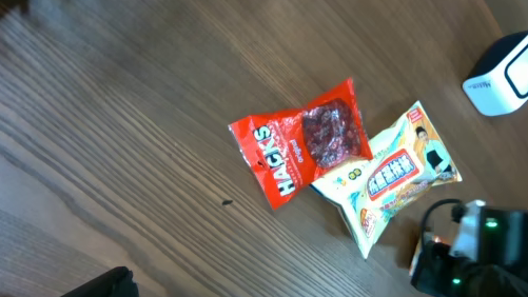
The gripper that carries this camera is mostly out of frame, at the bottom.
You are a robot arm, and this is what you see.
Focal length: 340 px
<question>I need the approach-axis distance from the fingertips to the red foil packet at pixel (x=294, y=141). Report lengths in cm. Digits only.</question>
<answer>30.7</answer>
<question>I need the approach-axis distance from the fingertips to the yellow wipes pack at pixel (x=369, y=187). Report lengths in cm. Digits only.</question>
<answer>33.4</answer>
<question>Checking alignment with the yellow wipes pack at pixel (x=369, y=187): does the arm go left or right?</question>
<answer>right</answer>
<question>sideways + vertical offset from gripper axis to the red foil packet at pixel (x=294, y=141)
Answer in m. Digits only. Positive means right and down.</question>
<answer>(-0.017, 0.084)</answer>
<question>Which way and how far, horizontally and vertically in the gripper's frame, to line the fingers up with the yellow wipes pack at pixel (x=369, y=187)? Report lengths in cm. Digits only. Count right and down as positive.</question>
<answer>(8.3, 16.3)</answer>
